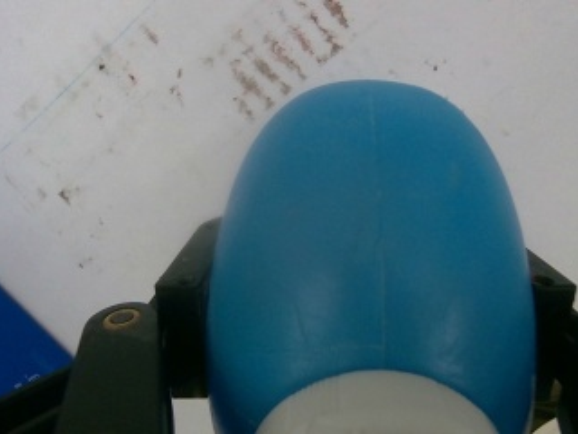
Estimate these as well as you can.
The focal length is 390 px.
Measured from the camera, the blue bottle @ (371, 252) is 2.7 in away.
In the real scene, pixel (531, 214) and pixel (242, 340) are separated by 7.6 in, point to point.
The distance of pixel (457, 55) from the blue bottle @ (371, 252) is about 6.2 in.
The scene depth at pixel (116, 176) is 8.6 in.
In camera coordinates, pixel (64, 245) has a depth of 9.2 in.
From where the picture was taken, pixel (6, 18) is about 8.0 in away.
The scene depth at pixel (531, 214) is 7.9 in.
Of pixel (457, 55) and pixel (2, 103), the lower depth value goes to pixel (457, 55).
